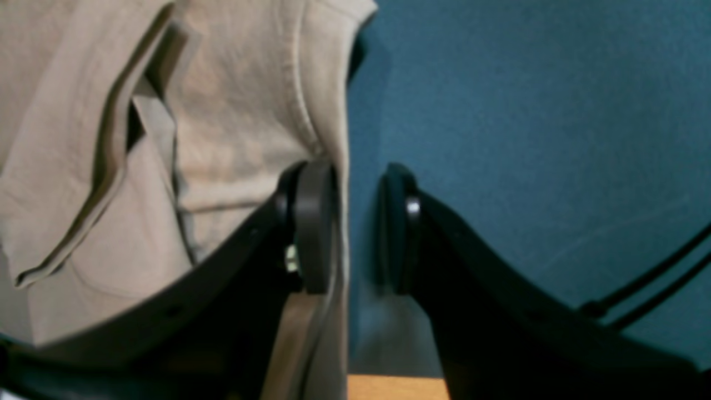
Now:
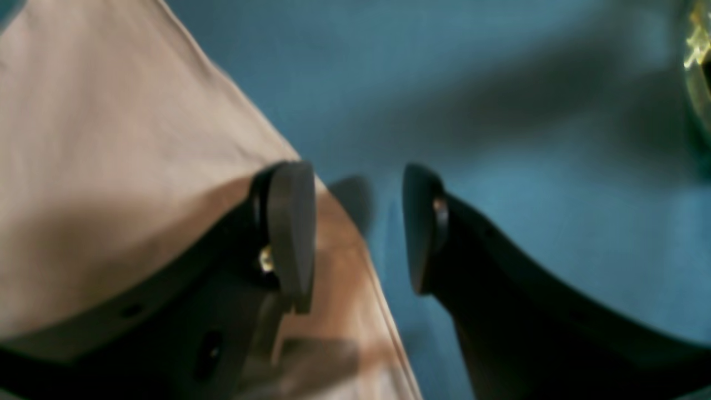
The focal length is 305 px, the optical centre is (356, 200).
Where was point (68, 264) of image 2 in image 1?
out of view
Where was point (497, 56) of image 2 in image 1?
out of view
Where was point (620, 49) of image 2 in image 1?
out of view
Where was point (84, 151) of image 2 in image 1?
out of view
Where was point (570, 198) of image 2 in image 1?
out of view
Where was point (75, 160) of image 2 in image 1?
out of view
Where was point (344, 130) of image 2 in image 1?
out of view
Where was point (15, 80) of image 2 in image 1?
out of view
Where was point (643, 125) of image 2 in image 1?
out of view
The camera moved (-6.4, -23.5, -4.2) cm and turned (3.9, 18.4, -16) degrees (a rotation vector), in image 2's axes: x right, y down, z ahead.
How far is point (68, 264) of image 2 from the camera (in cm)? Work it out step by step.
In image 1: out of view, so can't triangulate
Estimated depth ~ 14.2 cm
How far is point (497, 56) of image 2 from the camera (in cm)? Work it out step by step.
In image 1: out of view, so can't triangulate
Estimated depth ~ 13.5 cm
